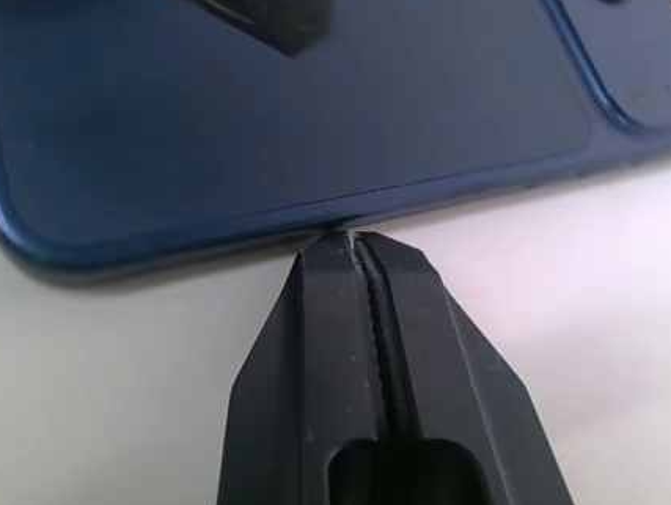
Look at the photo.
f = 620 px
the surface at column 362, row 170 depth (from camera) (mm) = 101
the surface at column 245, row 293 range from camera (mm) = 97
depth at the surface at column 156, row 324 (mm) = 91
which nearer the surface at column 250, row 206 or the surface at column 535, row 228 = surface at column 250, row 206
the surface at column 159, row 272 depth value (mm) = 92
sensor-to-surface at column 216, row 243 distance (mm) = 90
